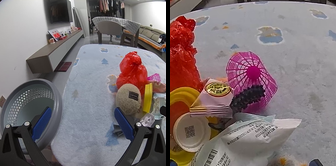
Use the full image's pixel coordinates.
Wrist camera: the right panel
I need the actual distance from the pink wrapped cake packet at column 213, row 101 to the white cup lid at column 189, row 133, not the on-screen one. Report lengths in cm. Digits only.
7.3

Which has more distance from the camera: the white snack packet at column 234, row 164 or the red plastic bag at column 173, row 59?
red plastic bag

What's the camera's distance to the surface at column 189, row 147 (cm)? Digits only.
14.6

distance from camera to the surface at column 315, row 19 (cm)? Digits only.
40.9

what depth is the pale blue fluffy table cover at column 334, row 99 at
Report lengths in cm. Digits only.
19.7

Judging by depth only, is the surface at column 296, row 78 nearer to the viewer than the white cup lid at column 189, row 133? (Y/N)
N

